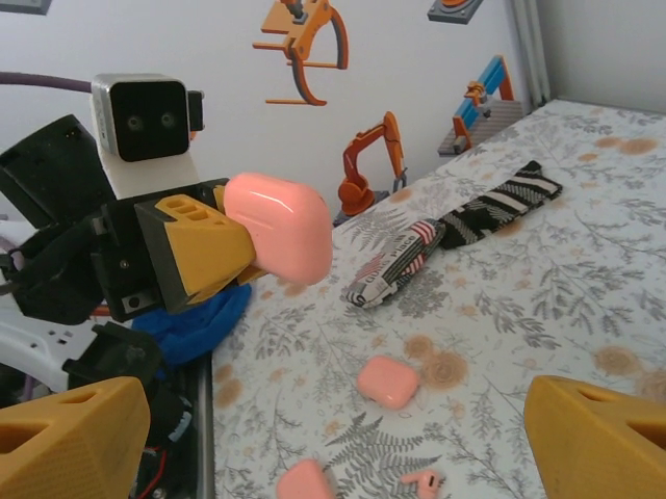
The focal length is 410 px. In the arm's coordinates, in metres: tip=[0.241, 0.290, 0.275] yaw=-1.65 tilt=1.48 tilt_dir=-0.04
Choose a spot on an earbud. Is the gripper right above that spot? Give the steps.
Earbud: pixel (427, 478)
Where the gripper would land: below the image
Offset right in the image ~ -0.034 m
Offset up in the image ~ 0.111 m
Image right, in the arm's axes = (cos(yaw), sin(yaw)) = (cos(-1.65), sin(-1.65)) = (-0.079, -0.997)
Image up, in the arm's axes = (-sin(yaw), cos(yaw)) = (0.997, -0.079)
Move = offset right * image right + offset up * image up = -0.034 * (-0.079, -0.997) + 0.111 * (0.997, -0.079) = (0.113, 0.025) m
New position = tip + move = (0.241, 0.290) + (0.113, 0.025) = (0.354, 0.315) m
Length of the move = sqrt(0.113**2 + 0.025**2) = 0.116 m
Lined up (within 0.02 m)? 0.116 >= 0.02, so no
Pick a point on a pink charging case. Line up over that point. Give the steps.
Pink charging case: pixel (285, 215)
Where the gripper would land: below the image
Offset right in the image ~ -0.017 m
Offset up in the image ~ 0.082 m
Image right, in the arm's axes = (cos(yaw), sin(yaw)) = (cos(-1.65), sin(-1.65)) = (-0.079, -0.997)
Image up, in the arm's axes = (-sin(yaw), cos(yaw)) = (0.997, -0.079)
Move = offset right * image right + offset up * image up = -0.017 * (-0.079, -0.997) + 0.082 * (0.997, -0.079) = (0.083, 0.010) m
New position = tip + move = (0.241, 0.290) + (0.083, 0.010) = (0.324, 0.300) m
Length of the move = sqrt(0.083**2 + 0.010**2) = 0.084 m
Lined up already (within 0.02 m)? 0.084 >= 0.02, so no
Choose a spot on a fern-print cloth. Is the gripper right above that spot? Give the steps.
Fern-print cloth: pixel (560, 295)
Where the gripper would land: below the image
Offset right in the image ~ 0.131 m
Offset up in the image ~ 0.256 m
Image right, in the arm's axes = (cos(yaw), sin(yaw)) = (cos(-1.65), sin(-1.65)) = (-0.079, -0.997)
Image up, in the arm's axes = (-sin(yaw), cos(yaw)) = (0.997, -0.079)
Move = offset right * image right + offset up * image up = 0.131 * (-0.079, -0.997) + 0.256 * (0.997, -0.079) = (0.245, -0.151) m
New position = tip + move = (0.241, 0.290) + (0.245, -0.151) = (0.486, 0.139) m
Length of the move = sqrt(0.245**2 + (-0.151)**2) = 0.288 m
Lined up (within 0.02 m)? 0.288 >= 0.02, so no
